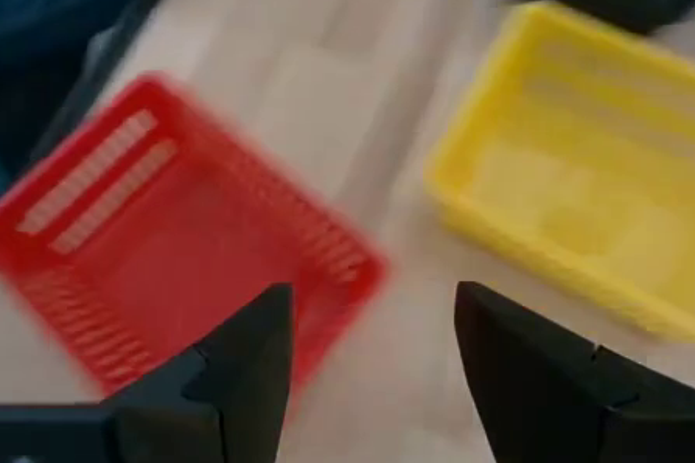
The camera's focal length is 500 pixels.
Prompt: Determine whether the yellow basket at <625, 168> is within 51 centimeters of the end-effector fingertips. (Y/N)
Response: Y

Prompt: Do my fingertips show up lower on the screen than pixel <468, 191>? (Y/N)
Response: Y

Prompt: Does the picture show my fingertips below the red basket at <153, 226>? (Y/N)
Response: Y

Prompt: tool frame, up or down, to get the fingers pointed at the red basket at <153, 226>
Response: down

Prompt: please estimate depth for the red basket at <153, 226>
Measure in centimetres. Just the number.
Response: 26.8

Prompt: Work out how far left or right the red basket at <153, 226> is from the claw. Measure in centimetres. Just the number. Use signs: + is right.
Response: -10.4

